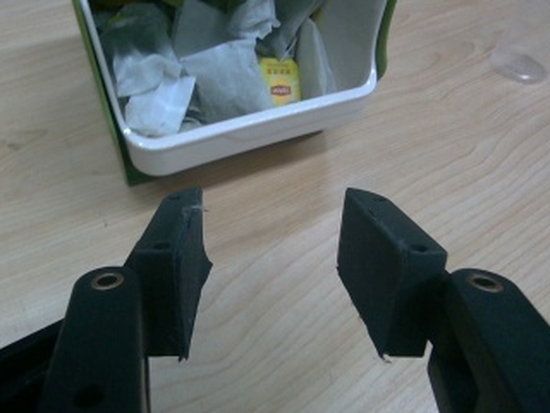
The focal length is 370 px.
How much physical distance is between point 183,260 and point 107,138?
0.19 meters

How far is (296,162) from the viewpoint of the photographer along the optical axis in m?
0.24

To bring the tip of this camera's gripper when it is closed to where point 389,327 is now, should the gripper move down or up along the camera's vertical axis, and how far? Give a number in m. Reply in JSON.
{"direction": "down", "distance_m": 0.019}

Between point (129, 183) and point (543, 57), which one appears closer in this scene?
point (129, 183)

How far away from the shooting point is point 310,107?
0.18m

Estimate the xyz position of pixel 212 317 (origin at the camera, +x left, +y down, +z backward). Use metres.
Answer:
(0.031, 0.054, -0.179)

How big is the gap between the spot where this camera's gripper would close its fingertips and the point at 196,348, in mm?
88

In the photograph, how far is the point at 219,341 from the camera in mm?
173

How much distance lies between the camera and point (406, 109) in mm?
292

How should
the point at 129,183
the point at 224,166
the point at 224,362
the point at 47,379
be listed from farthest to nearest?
the point at 224,166 → the point at 129,183 → the point at 224,362 → the point at 47,379

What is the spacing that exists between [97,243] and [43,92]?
0.460 ft

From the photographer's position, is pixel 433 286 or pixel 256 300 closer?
pixel 433 286

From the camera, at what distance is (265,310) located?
0.18 m

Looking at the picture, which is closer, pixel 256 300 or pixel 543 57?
pixel 256 300

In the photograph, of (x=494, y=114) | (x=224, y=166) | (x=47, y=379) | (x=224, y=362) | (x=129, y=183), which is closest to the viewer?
(x=47, y=379)

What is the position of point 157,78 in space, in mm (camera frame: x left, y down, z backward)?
(59, -64, -181)

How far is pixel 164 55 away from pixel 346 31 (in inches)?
3.84

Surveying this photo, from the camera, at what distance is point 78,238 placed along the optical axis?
0.19 m

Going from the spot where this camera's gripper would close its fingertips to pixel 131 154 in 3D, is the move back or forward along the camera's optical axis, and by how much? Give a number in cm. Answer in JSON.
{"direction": "forward", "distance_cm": 4.7}

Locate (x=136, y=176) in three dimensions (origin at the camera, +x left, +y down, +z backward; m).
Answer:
(0.077, -0.017, -0.200)

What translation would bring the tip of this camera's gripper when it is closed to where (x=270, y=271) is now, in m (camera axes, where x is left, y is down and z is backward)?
(0.001, 0.027, -0.084)

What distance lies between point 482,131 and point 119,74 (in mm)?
252

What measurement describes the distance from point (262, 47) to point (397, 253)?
0.19 m

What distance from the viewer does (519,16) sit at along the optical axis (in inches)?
15.74

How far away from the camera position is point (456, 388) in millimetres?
70

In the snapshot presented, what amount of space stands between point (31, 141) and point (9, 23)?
15.7 cm

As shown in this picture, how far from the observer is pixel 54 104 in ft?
0.81
